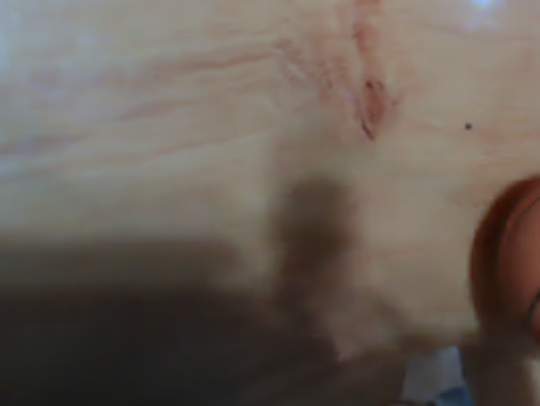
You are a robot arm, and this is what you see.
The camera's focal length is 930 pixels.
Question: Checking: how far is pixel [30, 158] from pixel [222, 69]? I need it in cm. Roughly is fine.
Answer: 5 cm.

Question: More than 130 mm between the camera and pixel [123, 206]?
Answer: Yes.

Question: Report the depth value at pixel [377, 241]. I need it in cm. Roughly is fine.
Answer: 28 cm.

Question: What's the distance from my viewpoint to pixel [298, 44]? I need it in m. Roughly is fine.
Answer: 0.27 m.

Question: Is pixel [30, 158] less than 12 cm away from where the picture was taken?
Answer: No.

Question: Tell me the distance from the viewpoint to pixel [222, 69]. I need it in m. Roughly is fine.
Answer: 0.26 m.

